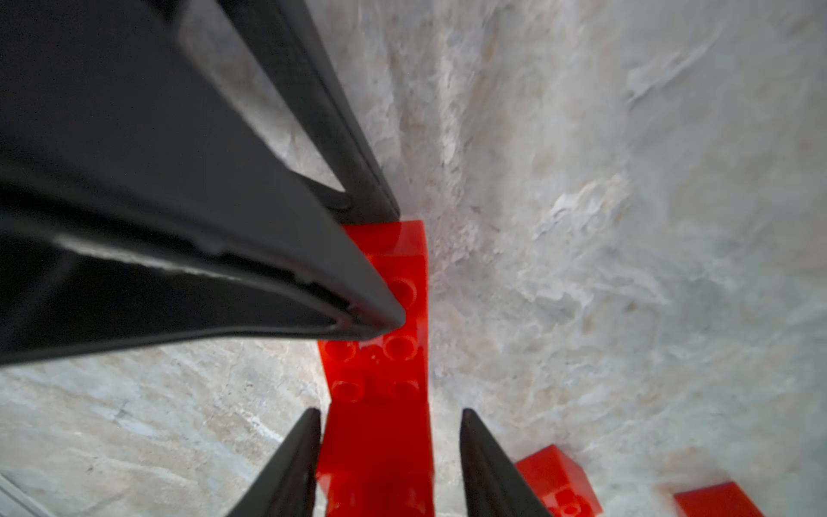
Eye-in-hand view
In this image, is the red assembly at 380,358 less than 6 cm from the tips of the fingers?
Yes.

